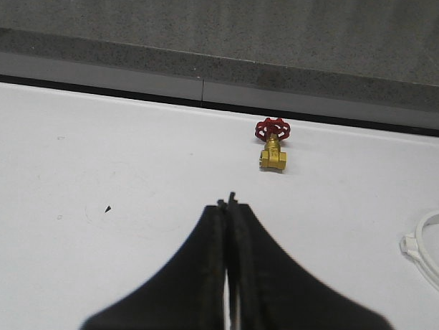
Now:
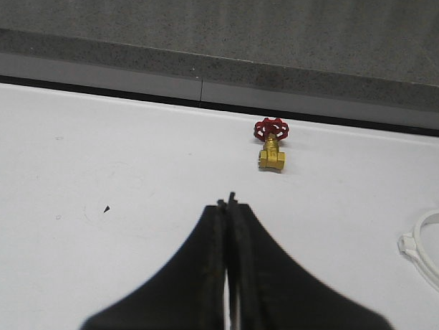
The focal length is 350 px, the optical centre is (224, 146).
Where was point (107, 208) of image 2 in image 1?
[108, 208]
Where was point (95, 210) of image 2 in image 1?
[96, 210]
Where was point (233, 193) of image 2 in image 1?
[233, 193]
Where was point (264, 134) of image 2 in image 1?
[265, 134]
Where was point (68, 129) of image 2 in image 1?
[69, 129]
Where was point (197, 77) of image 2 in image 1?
[198, 76]
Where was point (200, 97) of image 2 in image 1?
[201, 97]
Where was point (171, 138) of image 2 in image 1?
[172, 138]
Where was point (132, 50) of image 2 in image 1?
[133, 50]
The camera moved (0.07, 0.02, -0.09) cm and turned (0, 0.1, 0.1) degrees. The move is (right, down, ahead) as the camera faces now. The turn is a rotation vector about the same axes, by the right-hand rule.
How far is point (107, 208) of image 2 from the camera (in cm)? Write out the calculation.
In image 1: (108, 208)
Lens distortion: small
With the camera's turn undone = (108, 208) rotated by (0, -0.1, -0.1) degrees = (107, 208)
Parallax in x = 107 - 107 = 0 px, too small to triangulate
Depth by eye ≈ 41.4 cm
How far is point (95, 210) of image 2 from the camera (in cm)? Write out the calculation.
In image 1: (96, 210)
Lens distortion: small
With the camera's turn undone = (96, 210) rotated by (0, -0.1, -0.1) degrees = (95, 210)
Parallax in x = 95 - 95 = 0 px, too small to triangulate
Depth by eye ≈ 40.9 cm
